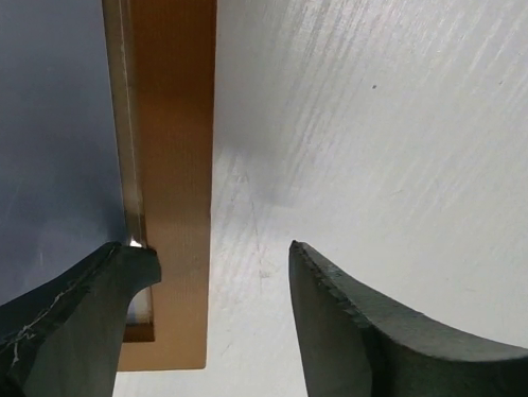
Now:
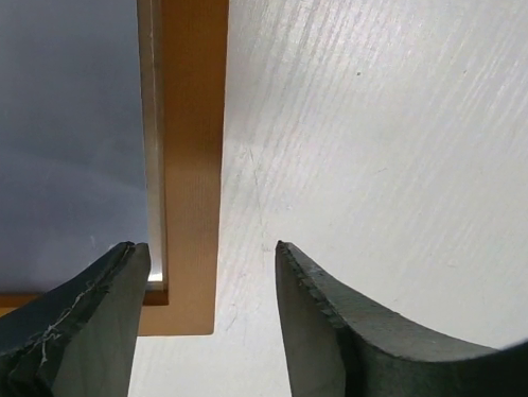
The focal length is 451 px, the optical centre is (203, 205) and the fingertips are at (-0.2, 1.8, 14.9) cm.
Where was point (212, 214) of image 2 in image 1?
[201, 251]
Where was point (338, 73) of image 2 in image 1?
[350, 87]
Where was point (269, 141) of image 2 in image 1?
[268, 163]
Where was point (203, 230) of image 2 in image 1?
[190, 268]
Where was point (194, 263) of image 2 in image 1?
[181, 297]
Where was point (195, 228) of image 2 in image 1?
[181, 265]
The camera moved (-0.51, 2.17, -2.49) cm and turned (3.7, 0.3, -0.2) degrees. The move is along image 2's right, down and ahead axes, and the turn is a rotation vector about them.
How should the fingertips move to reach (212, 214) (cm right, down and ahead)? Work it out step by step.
Match in image 1: (201, 251)
Lens distortion: small
Corrected for the turn = (201, 251) rotated by (-3.7, -0.3, 0.2) degrees = (198, 281)
Shift in y = 281 − 214 = 67 px
Pixels from centre = 281 − 205 = 76 px
Depth = (focal length × move down − pixels from centre × move ahead) ÷ shift = (451 × 2.17 − 76 × (-2.49)) ÷ 67 = (978.67 − (-189.24)) ÷ 67 = 1167.91 ÷ 67 = 17.4 cm
Right of the camera = (x − centre x) × depth ÷ focal length = (212 − 203) × 17.4 ÷ 451 = 0.3 cm
Down from the camera = (y − centre y) × depth ÷ focal length = (214 − 205) × 17.4 ÷ 451 = 0.3 cm
Offset = (right, down, depth) − fingertips = (0.3, 0.3, 17.4) − (-0.2, 1.8, 14.9) = (0.5, -1.5, 2.5) cm
Between the fingers? no
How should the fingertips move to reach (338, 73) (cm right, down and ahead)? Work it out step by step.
Match in image 1: (350, 87)
Lens distortion: small
Corrected for the turn = (350, 87) rotated by (-3.7, -0.3, 0.2) degrees = (346, 118)
Shift in y = 118 − 73 = 45 px
Pixels from centre = 118 − 205 = -87 px
Depth = (focal length × move down − pixels from centre × move ahead) ÷ shift = (451 × 2.17 − (-87) × (-2.49)) ÷ 45 = (978.67 − 216.63) ÷ 45 = 762.04 ÷ 45 = 16.9 cm
Right of the camera ≈ 5.2 cm
Down from the camera ≈ -5.0 cm
Offset = (right, down, depth) − fingertips = (5.2, -5.0, 16.9) − (-0.2, 1.8, 14.9) = (5.4, -6.8, 2.0) cm
Between the fingers? no
